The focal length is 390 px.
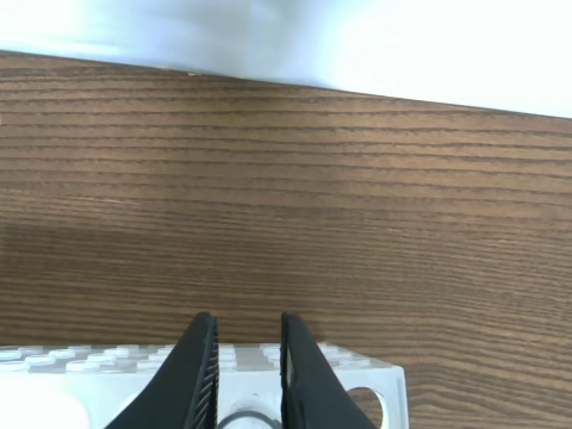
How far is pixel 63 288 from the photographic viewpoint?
0.641 feet

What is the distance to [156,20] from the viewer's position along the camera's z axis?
8.28 inches

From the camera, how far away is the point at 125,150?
21.8cm

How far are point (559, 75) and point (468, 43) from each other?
0.210ft

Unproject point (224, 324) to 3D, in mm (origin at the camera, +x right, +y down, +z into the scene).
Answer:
(-33, 59, 204)

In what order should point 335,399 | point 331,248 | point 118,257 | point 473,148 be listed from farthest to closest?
point 473,148
point 331,248
point 118,257
point 335,399

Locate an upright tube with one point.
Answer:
(247, 420)

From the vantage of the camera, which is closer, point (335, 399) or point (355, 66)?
point (335, 399)

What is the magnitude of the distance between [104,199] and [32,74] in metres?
0.093

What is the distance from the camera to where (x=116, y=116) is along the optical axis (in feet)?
0.733

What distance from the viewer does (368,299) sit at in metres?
0.221

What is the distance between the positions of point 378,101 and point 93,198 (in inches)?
7.15

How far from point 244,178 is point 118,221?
75 millimetres

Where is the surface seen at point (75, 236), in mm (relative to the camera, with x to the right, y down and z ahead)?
(-115, 12, 202)

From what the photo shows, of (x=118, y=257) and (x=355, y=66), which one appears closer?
(x=118, y=257)

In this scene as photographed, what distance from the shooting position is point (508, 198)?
0.820 ft

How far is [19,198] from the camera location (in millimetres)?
204

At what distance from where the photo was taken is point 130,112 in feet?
0.738
